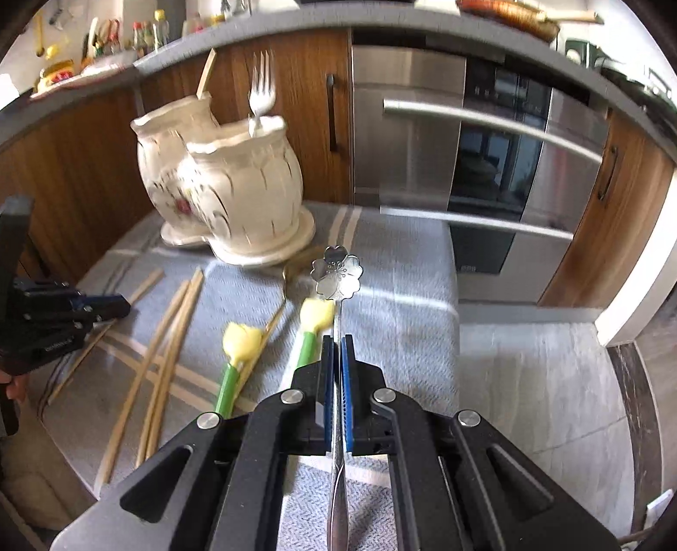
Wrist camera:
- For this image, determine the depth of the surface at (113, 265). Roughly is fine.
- ~10 inches.
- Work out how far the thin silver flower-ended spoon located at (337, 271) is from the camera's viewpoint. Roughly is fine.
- ~6 inches.
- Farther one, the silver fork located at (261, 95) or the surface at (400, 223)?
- The surface at (400, 223).
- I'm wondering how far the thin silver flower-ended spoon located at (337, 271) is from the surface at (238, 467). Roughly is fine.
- ~4 inches.
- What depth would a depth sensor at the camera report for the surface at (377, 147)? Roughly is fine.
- ~18 inches.
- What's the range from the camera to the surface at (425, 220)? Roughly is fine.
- ~11 inches.
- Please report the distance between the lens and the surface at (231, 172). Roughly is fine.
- ~6 inches.
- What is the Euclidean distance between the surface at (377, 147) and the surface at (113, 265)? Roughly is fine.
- ~18 inches.
